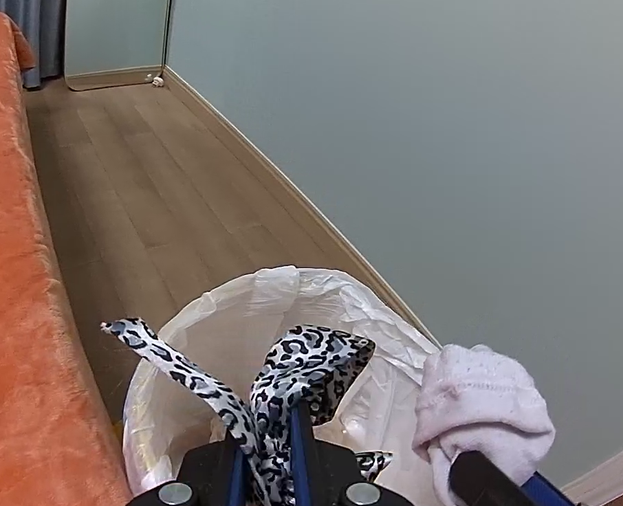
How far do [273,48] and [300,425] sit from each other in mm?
1342

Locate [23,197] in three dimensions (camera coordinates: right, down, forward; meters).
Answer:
(-0.313, -0.071, 0.386)

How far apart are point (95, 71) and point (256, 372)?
187.3cm

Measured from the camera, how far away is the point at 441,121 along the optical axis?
2.875 ft

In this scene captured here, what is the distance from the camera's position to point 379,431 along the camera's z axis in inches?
14.42

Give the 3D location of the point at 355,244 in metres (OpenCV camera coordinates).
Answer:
(0.123, -0.025, 1.170)

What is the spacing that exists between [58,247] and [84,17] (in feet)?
4.031

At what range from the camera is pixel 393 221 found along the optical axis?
1.049m

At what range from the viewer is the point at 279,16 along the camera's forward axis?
1.173 m

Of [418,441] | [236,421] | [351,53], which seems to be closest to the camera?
[236,421]

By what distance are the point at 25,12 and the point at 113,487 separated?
1891mm

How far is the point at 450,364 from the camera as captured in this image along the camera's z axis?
0.534ft

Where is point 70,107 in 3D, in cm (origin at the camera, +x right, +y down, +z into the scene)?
(-96.6, -63.2, 146.8)

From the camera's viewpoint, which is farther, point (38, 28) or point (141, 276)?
point (38, 28)

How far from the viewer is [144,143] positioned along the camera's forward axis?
140.1 cm

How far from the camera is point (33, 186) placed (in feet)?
1.404

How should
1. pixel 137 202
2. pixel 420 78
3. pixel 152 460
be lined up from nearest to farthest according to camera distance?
pixel 152 460
pixel 420 78
pixel 137 202

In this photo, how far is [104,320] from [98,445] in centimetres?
67.6

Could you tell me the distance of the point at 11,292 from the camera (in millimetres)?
283

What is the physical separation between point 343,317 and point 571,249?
60.0 cm

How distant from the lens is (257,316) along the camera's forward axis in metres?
0.343

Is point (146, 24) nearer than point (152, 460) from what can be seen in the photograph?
No

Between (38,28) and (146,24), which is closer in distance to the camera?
(38,28)
